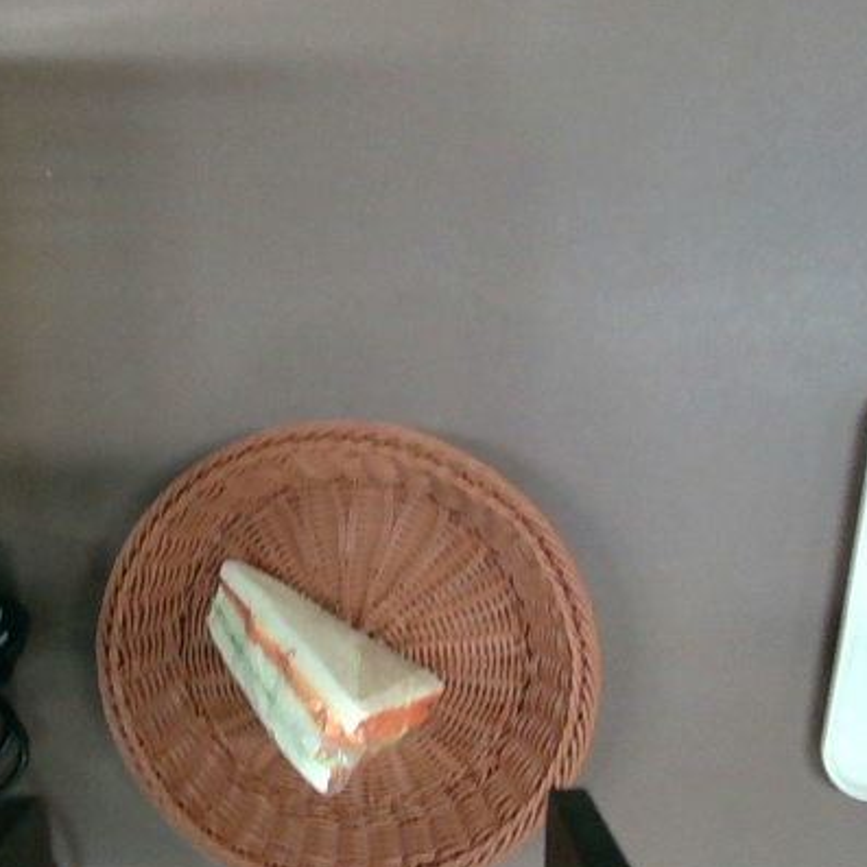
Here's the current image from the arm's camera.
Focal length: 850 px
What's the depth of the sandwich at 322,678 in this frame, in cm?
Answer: 43.2 cm.
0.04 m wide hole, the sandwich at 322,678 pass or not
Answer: No.
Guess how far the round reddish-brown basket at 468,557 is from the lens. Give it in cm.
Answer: 51.2 cm.
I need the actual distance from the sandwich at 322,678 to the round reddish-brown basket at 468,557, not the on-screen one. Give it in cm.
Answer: 12.7 cm.
